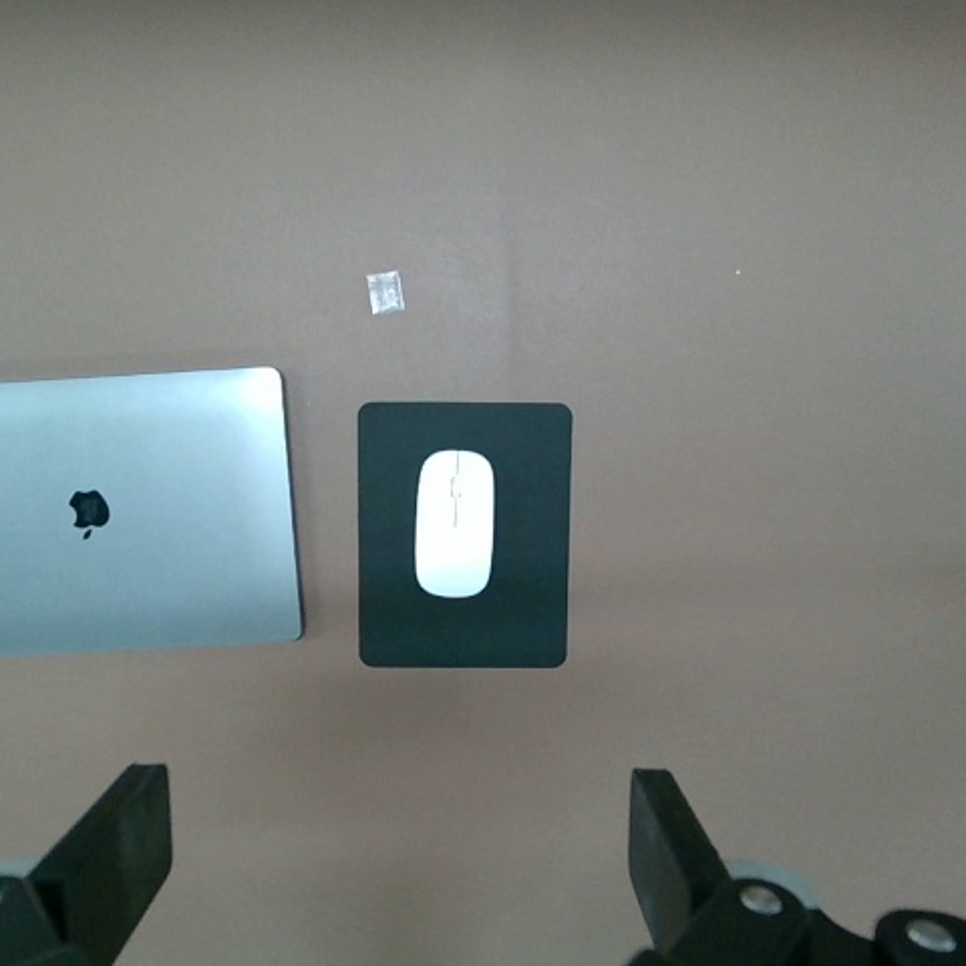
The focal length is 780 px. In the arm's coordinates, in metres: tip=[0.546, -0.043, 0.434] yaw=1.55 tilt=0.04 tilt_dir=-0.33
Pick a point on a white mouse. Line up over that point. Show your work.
White mouse: at (455, 477)
Going straight down, the gripper lands at: (446, 498)
Gap right in the picture ≈ 0.008 m
Gap up in the picture ≈ 0.015 m
Picture right, in the arm's axes = (cos(yaw), sin(yaw)) = (cos(1.55), sin(1.55)) = (0.021, 1.000)
Picture up, in the arm's axes = (-sin(yaw), cos(yaw)) = (-1.000, 0.021)
Move = gap right · picture right + gap up · picture up = 0.008 · (0.021, 1.000) + 0.015 · (-1.000, 0.021) = (-0.015, 0.008) m
Target = tip + move = (0.546, -0.043) + (-0.015, 0.008) = (0.531, -0.035) m
Distance to move = √((-0.015)² + 0.008²) = 0.017 m
Lined up already (within 0.02 m)? 0.017 < 0.02, so yes
